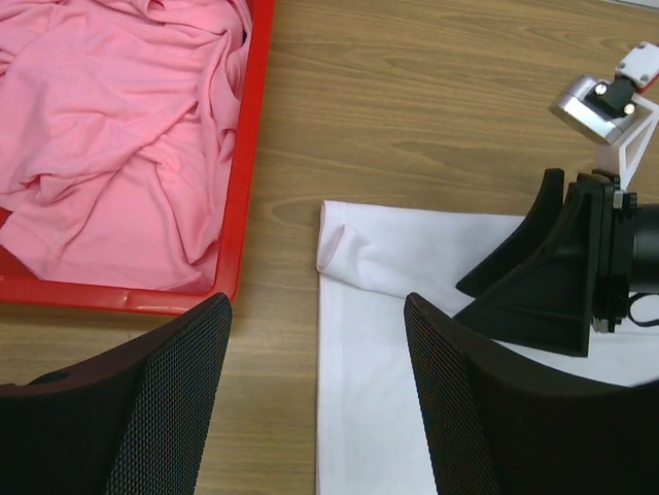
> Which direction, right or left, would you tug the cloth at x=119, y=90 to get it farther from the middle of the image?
Left.
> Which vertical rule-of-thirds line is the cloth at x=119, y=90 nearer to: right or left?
Left.
